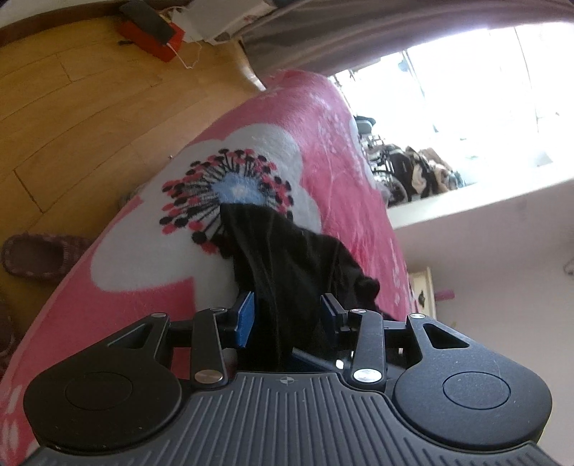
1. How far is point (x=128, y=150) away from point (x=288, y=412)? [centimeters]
approx. 78 cm
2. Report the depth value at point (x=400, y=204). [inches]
approx. 84 in
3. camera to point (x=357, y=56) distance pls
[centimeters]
approx. 117 cm
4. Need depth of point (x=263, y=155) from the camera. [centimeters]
approx. 27 cm
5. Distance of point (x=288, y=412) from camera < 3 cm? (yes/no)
no
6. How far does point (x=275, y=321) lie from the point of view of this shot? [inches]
approx. 7 in
